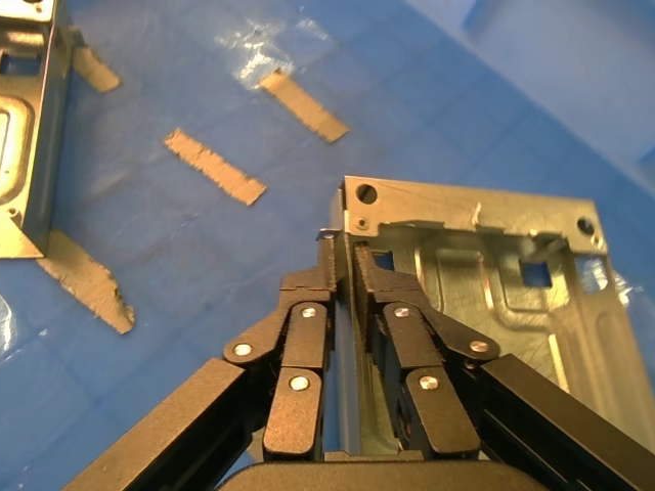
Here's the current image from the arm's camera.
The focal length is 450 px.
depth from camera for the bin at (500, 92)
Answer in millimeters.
Approximately 328 millimeters.
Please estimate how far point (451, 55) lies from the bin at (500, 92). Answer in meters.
Approximately 0.045 meters.
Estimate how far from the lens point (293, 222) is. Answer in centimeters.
Approximately 23.8 centimeters.
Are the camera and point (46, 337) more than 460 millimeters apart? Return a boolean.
False
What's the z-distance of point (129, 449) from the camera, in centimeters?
Approximately 7.2 centimeters.
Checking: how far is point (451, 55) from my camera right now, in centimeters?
Approximately 33.1 centimeters.
